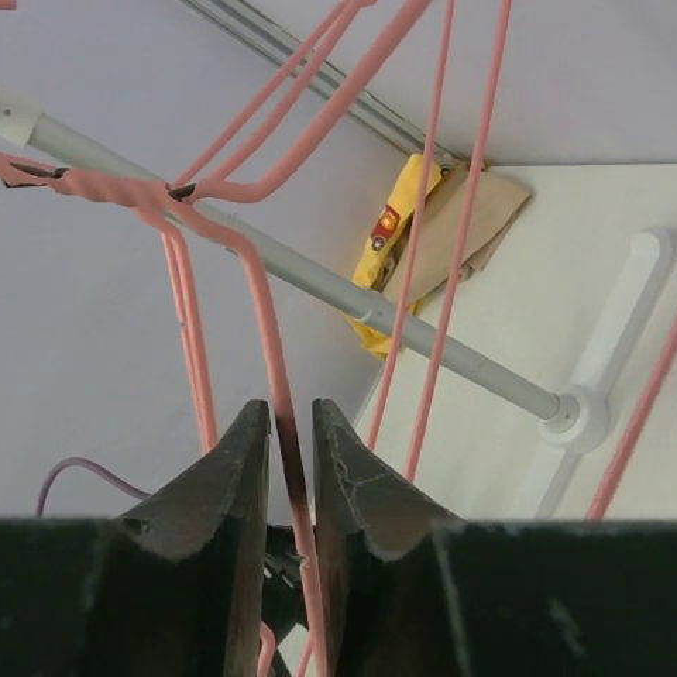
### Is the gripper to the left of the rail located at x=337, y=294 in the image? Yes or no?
Yes

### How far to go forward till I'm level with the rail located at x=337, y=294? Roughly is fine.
About 214 millimeters, forward only.

